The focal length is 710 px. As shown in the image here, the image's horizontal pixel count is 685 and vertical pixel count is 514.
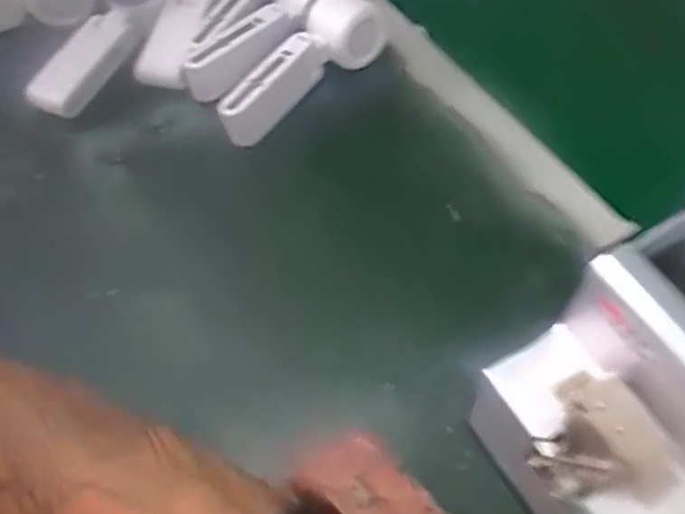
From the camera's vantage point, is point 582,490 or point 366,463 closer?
point 582,490

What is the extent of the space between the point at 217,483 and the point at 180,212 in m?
0.315

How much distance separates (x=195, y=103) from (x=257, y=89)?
0.186 feet

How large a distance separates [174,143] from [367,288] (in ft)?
0.675

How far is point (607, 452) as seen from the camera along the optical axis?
0.347 metres

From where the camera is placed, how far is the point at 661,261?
1.318 ft

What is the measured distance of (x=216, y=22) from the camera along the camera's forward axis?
0.581 meters

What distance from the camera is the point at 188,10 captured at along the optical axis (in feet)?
1.964

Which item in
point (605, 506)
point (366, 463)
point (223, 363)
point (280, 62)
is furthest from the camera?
point (223, 363)

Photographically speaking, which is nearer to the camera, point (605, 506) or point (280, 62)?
point (605, 506)

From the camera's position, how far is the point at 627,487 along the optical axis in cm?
34.1

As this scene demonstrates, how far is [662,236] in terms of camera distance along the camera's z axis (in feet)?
1.183

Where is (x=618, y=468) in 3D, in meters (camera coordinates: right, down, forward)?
(0.135, 0.103, 0.343)

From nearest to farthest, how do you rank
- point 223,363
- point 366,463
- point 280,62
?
point 366,463 → point 280,62 → point 223,363

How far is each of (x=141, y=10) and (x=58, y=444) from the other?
1.373 feet

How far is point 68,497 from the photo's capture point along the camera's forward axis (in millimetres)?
298

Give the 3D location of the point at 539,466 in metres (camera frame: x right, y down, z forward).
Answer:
(0.103, 0.109, 0.368)

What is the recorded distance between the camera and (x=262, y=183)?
574 mm

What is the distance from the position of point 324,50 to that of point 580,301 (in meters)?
0.312

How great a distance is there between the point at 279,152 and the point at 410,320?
198mm

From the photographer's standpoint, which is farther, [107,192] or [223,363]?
[223,363]

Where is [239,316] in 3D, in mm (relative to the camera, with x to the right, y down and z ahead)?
(-91, 53, 645)

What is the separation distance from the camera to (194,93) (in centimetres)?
57.0
